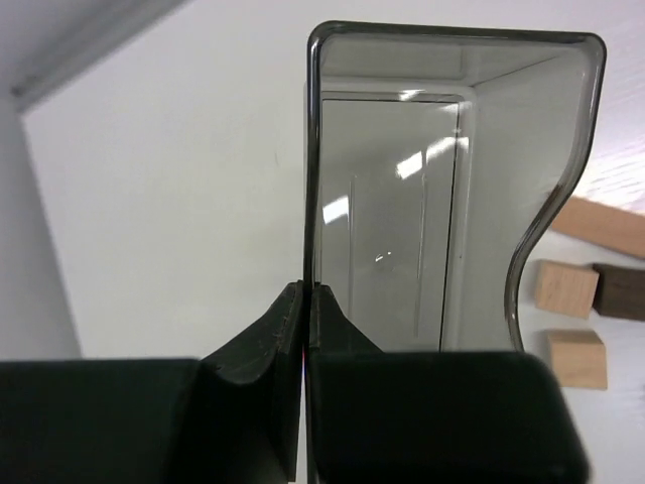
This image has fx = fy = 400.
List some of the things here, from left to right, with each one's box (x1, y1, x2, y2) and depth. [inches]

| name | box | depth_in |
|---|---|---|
| light wooden block | [535, 260, 599, 319] | 9.6 |
| light wooden block | [547, 330, 608, 389] | 9.6 |
| long brown wooden block | [551, 198, 645, 258] | 9.6 |
| dark brown wooden block | [593, 264, 645, 321] | 9.2 |

